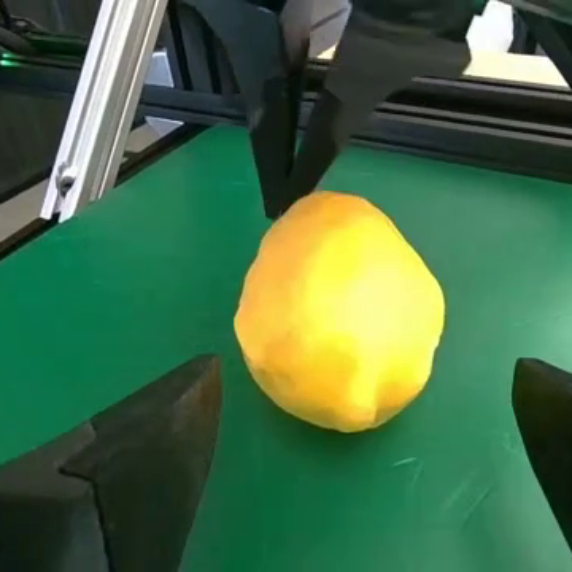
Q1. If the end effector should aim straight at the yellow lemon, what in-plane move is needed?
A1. left 0.007 m, up 0.012 m

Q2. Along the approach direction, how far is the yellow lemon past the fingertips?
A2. 0.007 m

